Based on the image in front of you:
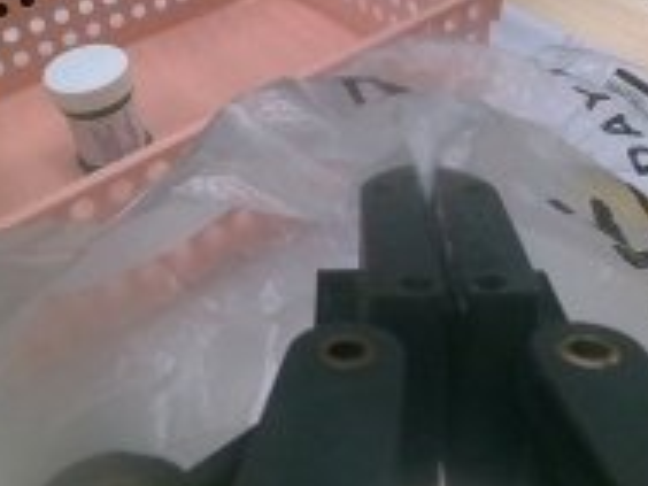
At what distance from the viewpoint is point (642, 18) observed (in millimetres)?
457

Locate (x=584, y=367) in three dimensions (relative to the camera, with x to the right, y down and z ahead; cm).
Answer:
(2.3, 1.1, 6.7)

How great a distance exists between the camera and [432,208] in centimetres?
10.2

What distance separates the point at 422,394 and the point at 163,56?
16.40 inches

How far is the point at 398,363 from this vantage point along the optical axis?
69 mm

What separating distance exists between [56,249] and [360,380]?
0.633 ft

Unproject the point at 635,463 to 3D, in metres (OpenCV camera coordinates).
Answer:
(0.023, 0.016, 0.055)

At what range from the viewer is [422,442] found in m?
0.080

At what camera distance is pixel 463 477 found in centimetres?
8.2

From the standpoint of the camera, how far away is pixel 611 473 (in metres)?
0.054

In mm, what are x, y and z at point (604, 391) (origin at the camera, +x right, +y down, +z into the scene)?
(24, 12, 63)

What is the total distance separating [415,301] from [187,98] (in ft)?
1.211

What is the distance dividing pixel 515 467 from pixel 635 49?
41.8cm

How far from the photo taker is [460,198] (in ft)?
0.331

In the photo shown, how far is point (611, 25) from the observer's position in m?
0.455

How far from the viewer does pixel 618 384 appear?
6.4cm

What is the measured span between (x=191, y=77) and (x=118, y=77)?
0.096 meters

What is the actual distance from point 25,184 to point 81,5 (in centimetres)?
12.1
